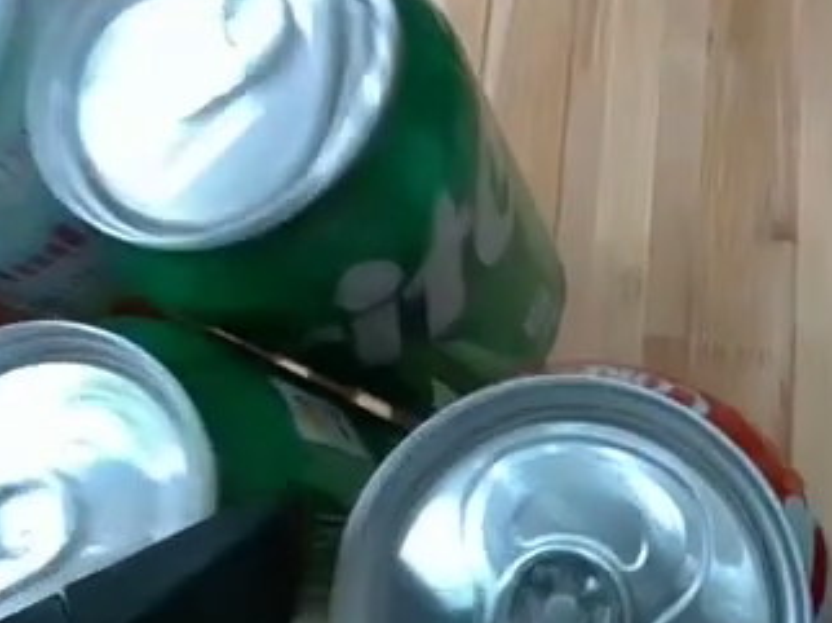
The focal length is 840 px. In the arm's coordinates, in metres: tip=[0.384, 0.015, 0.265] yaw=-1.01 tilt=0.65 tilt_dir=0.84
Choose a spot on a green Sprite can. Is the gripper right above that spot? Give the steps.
Green Sprite can: at (316, 130)
Where the gripper would land: (617, 528)
Error right in the image ~ -0.035 m
Error up in the image ~ 0.050 m
Image right, in the arm's axes = (cos(yaw), sin(yaw)) = (cos(-1.01), sin(-1.01)) = (0.532, -0.847)
Image up, in the arm's axes = (-sin(yaw), cos(yaw)) = (0.847, 0.532)
Move = error right * image right + error up * image up = -0.035 * (0.532, -0.847) + 0.050 * (0.847, 0.532) = (0.024, 0.056) m
Target = tip + move = (0.384, 0.015) + (0.024, 0.056) = (0.408, 0.071) m
Length of the move = sqrt(0.024**2 + 0.056**2) = 0.061 m
Lined up (within 0.02 m)? 0.061 >= 0.02, so no
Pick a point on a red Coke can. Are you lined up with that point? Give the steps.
Red Coke can: at (574, 608)
Where the gripper would land: (617, 528)
Error right in the image ~ -0.003 m
Error up in the image ~ -0.010 m
Image right, in the arm's axes = (cos(yaw), sin(yaw)) = (cos(-1.01), sin(-1.01)) = (0.532, -0.847)
Image up, in the arm's axes = (-sin(yaw), cos(yaw)) = (0.847, 0.532)
Move = error right * image right + error up * image up = -0.003 * (0.532, -0.847) + (-0.010) * (0.847, 0.532) = (-0.010, -0.003) m
Target = tip + move = (0.384, 0.015) + (-0.010, -0.003) = (0.374, 0.012) m
Length of the move = sqrt((-0.010)**2 + (-0.003)**2) = 0.010 m
Lined up (within 0.02 m)? 0.010 < 0.02, so yes
